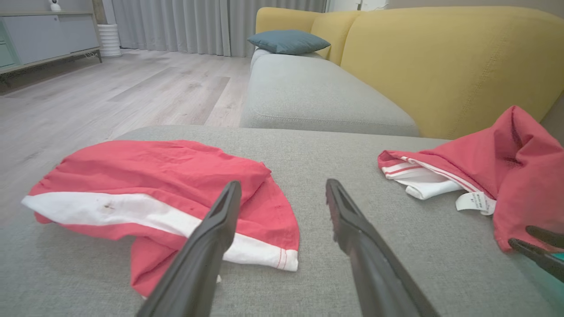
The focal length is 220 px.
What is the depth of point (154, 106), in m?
1.410
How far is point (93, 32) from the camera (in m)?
2.159
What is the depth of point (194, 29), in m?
3.122
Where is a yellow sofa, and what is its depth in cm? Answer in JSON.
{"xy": [440, 57], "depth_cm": 64.4}
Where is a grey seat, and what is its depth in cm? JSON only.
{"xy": [308, 92], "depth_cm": 71.0}
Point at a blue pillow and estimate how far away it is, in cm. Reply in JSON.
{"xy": [288, 42], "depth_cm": 151.1}
